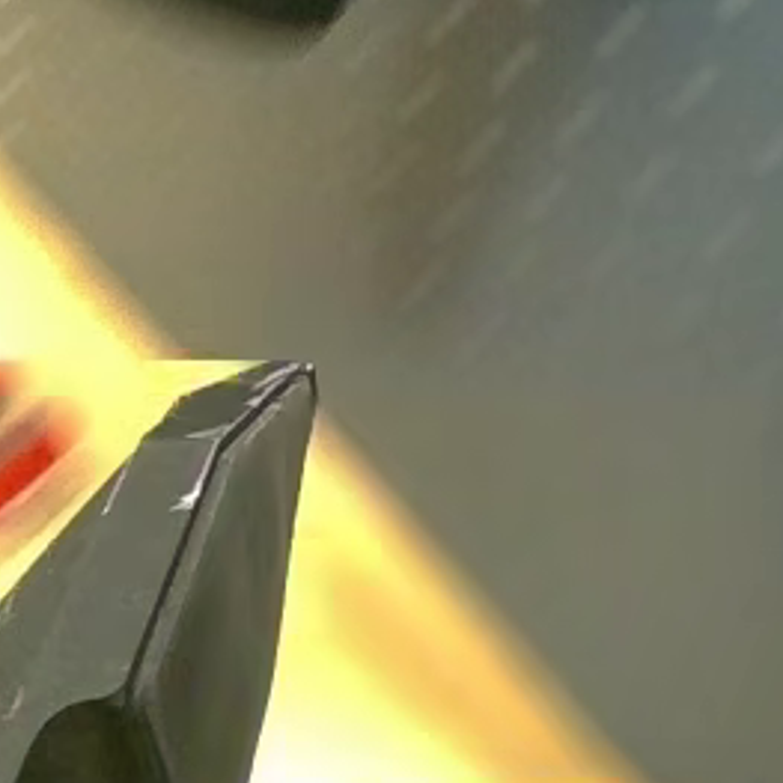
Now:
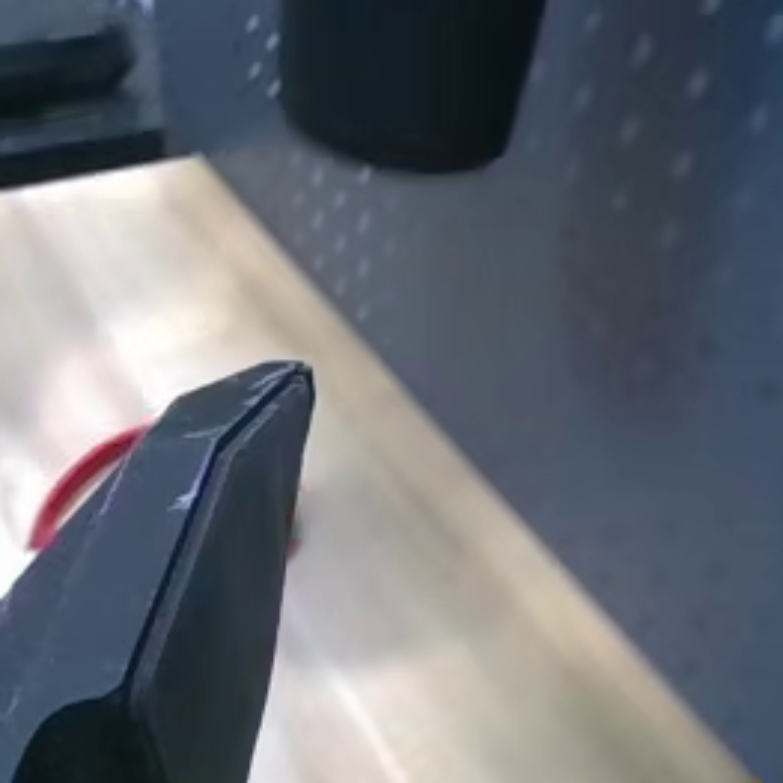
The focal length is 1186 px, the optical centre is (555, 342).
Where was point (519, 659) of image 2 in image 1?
hidden
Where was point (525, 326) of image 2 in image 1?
[278, 214]
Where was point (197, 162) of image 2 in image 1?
out of view
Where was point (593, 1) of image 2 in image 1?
out of view
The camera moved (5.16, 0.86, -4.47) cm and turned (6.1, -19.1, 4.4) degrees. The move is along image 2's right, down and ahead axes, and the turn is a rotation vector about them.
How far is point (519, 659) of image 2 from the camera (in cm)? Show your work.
In image 1: hidden, so can't triangulate
Depth by eye ≈ 42.8 cm
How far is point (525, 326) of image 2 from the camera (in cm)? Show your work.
In image 1: (278, 214)
Lens distortion: small
Corrected for the turn = (278, 214) rotated by (-6.1, 19.1, -4.4) degrees = (675, 349)
Shift in x = 675 - 525 = 150 px
Pixels from centre = 675 - 555 = 120 px
Depth = (focal length · move right - pixels from centre · move ahead) / shift = (1186 · 5.16 - 120 · (-4.47)) / 150 = (6119.76 - (-536.4)) / 150 = 6656.16 / 150 = 44.4 cm
